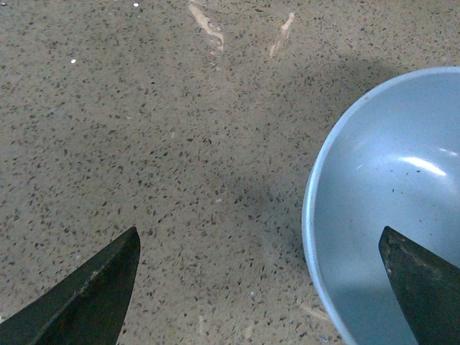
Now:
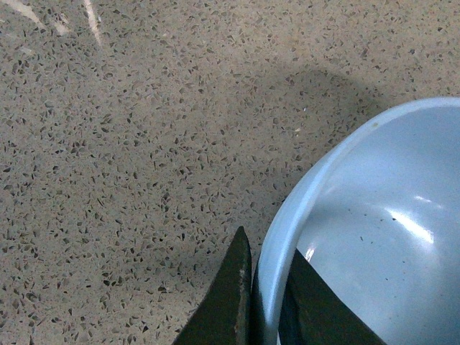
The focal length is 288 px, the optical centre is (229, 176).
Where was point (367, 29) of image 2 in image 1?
out of view
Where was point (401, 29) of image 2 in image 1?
out of view
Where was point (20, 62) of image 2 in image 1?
[307, 77]
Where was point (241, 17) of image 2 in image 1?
out of view
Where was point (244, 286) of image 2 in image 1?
on the gripper
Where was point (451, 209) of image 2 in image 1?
out of view
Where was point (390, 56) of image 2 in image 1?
out of view
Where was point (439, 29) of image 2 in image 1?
out of view
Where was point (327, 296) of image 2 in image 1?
on the gripper
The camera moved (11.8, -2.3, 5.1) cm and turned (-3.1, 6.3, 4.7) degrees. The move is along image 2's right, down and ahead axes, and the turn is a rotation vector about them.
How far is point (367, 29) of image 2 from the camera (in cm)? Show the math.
Match in image 1: out of view, so can't triangulate
Estimated depth ≈ 15.8 cm
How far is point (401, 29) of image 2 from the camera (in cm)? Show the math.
Match in image 1: out of view, so can't triangulate
Estimated depth ≈ 16.1 cm
